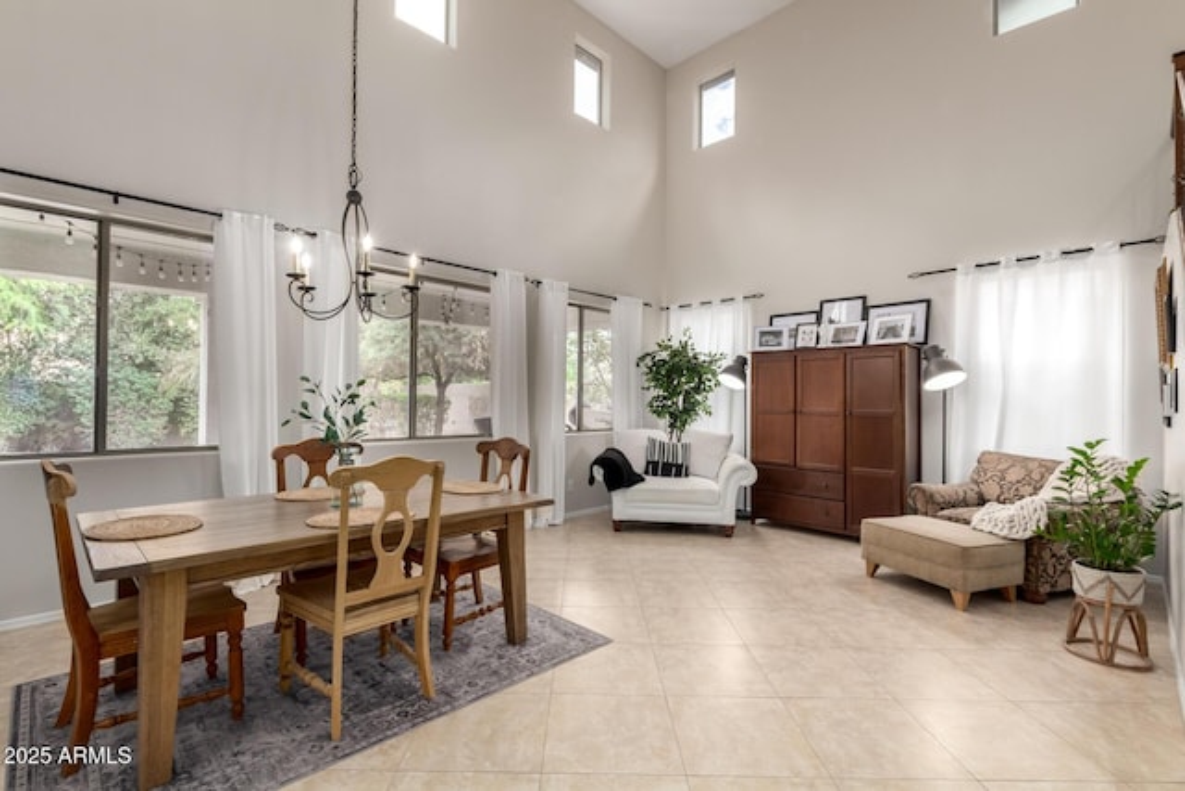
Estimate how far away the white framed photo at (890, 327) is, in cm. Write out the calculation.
Edge pixels: (868, 330), (912, 327)
Real size ~ 39.4 cm
Size in pixels = sqrt((912 - 868)**2 + (330 - 327)**2) = 44 px
Focal length ~ 570 px
Depth = focal length * real size / size in pixels = 570 * 39.4 / 44 = 510.4 cm
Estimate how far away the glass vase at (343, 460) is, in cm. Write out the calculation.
Edge pixels: (354, 442), (350, 505)
Real size ~ 28.1 cm
Size in pixels = sqrt((354 - 350)**2 + (505 - 442)**2) = 63 px
Depth = focal length * real size / size in pixels = 570 * 28.1 / 63 = 254.2 cm
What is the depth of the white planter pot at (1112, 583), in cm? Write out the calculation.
Edge pixels: (1071, 579), (1145, 588)
Real size ~ 35.2 cm
Size in pixels = sqrt((1145 - 1071)**2 + (588 - 579)**2) = 75 px
Depth = focal length * real size / size in pixels = 570 * 35.2 / 75 = 267.5 cm
